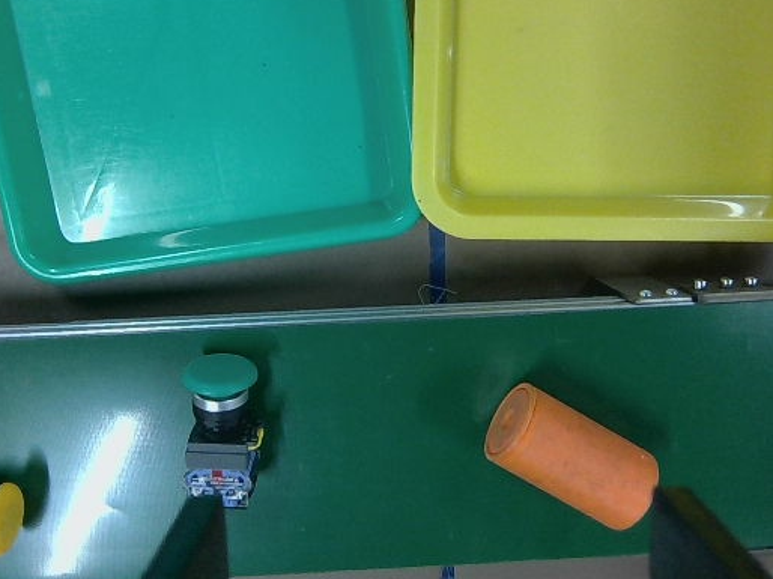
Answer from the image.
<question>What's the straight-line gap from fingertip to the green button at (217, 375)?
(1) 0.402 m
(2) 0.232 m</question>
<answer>(2)</answer>
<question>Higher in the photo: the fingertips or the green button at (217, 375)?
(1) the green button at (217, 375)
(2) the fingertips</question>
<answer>(1)</answer>
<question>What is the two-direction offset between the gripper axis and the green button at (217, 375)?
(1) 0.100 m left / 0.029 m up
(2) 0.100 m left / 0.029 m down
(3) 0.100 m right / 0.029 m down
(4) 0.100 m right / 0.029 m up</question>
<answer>(2)</answer>
